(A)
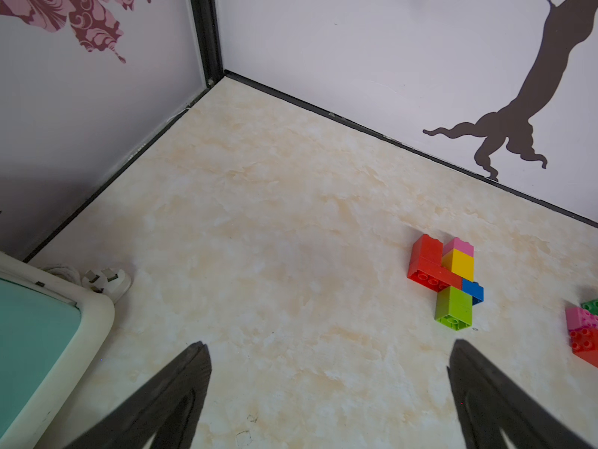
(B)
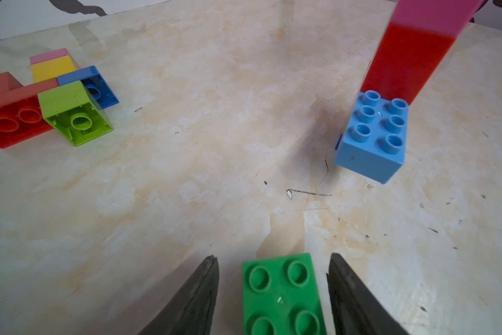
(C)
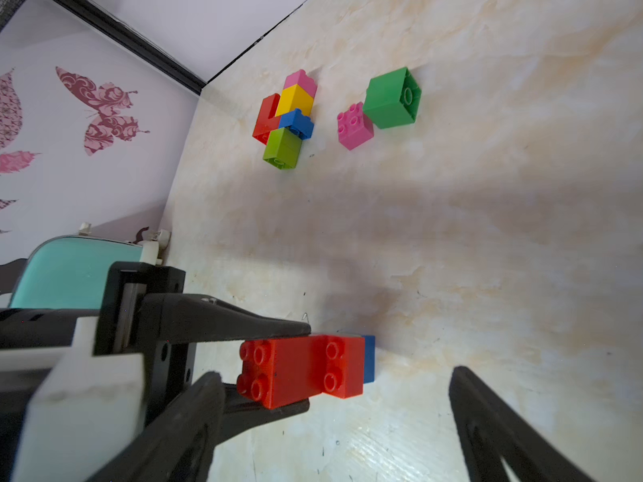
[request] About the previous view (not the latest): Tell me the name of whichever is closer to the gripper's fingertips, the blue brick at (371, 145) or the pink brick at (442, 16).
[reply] the blue brick
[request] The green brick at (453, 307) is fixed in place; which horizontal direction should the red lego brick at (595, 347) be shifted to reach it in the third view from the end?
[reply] left
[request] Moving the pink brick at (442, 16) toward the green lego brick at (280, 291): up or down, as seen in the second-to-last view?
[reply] down
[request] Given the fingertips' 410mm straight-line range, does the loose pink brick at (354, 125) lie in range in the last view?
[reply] yes
